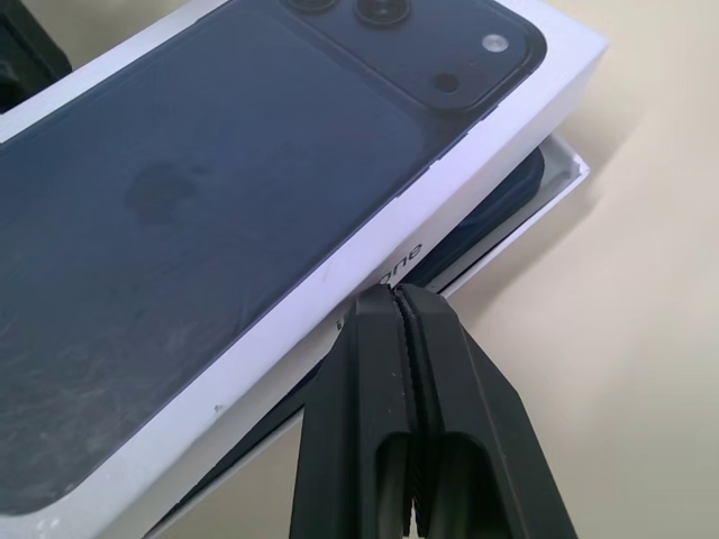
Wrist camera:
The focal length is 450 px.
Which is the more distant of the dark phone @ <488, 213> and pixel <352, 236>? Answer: The dark phone @ <488, 213>
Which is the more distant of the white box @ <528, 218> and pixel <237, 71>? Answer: The white box @ <528, 218>
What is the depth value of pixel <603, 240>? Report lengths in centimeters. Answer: 13 centimeters
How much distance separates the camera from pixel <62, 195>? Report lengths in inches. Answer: 4 inches
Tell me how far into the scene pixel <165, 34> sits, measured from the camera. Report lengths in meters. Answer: 0.11 meters
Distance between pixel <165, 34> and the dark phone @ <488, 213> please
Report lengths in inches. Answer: 4 inches
